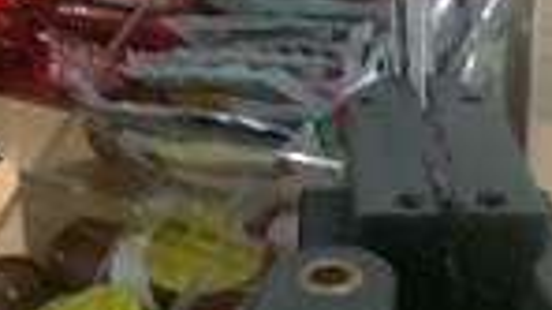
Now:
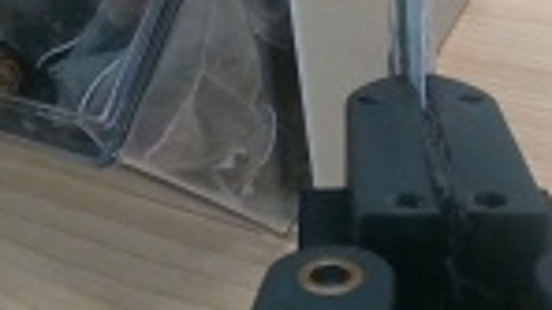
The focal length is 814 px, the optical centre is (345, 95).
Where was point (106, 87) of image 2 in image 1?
out of view
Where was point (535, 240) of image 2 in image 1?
on the gripper
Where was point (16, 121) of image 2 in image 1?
out of view
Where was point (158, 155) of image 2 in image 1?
out of view
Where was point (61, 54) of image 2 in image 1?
out of view
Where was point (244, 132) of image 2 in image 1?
out of view
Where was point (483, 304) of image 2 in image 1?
on the gripper
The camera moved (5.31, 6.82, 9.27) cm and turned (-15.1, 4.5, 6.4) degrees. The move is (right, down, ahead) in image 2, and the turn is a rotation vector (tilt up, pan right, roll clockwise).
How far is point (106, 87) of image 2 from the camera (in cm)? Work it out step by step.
Match in image 1: out of view, so can't triangulate
Depth by eye ≈ 16.8 cm
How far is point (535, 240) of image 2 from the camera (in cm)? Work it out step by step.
Match in image 1: it moves with the camera, so can't triangulate
Depth by eye ≈ 7.8 cm
